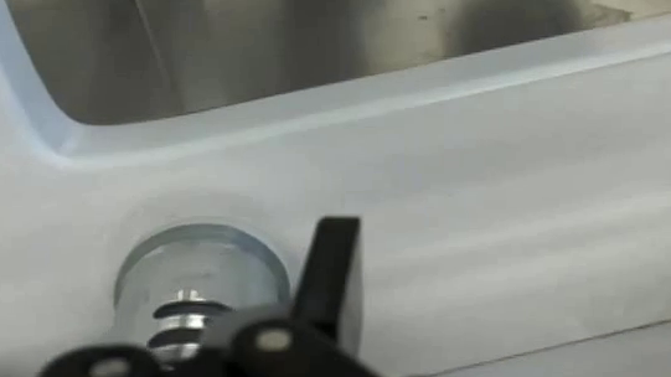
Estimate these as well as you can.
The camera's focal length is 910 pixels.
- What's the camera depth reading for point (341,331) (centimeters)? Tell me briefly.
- The depth is 13.0cm.
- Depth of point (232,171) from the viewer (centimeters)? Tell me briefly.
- Close to 23.4cm.
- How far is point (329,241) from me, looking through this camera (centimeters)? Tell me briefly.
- It's about 14.6cm away.
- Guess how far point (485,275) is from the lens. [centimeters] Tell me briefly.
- Point (485,275) sits about 25.6cm away.
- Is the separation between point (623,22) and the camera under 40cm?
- Yep
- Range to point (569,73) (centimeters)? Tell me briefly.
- 22.6cm.
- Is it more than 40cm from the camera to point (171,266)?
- Nope
